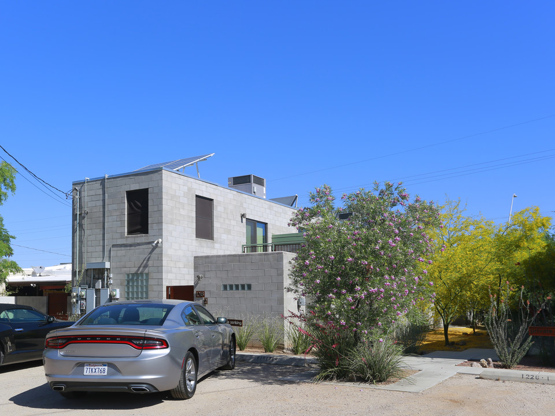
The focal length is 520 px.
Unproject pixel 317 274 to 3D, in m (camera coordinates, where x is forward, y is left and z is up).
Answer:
(9.64, -0.73, -1.23)

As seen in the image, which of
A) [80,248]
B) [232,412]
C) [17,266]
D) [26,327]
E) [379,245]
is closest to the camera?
[232,412]

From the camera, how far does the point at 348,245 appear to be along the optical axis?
9.30 metres

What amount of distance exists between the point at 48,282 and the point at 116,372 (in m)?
25.0

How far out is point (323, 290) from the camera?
9652 mm

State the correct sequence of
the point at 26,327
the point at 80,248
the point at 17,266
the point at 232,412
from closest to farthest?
the point at 232,412, the point at 26,327, the point at 80,248, the point at 17,266

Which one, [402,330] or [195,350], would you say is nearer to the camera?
[195,350]

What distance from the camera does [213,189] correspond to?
790 inches

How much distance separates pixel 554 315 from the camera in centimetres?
1318

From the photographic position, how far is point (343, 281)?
948 cm

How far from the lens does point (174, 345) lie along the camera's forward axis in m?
7.44

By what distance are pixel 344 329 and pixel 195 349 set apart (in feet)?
9.22

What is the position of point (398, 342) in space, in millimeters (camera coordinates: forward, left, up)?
(12857, -2986, -3329)

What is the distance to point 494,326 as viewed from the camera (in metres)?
10.7

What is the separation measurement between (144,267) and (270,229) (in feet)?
24.0

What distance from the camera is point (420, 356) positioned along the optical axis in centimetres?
1292

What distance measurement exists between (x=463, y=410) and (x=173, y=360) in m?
4.09

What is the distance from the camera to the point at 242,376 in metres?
10.1

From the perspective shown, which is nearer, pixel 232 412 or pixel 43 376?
pixel 232 412

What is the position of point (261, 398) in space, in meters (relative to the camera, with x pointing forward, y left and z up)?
(8.02, 0.25, -2.94)

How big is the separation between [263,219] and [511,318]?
12246 mm

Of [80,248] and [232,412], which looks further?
[80,248]

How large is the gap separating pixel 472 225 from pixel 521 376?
934cm
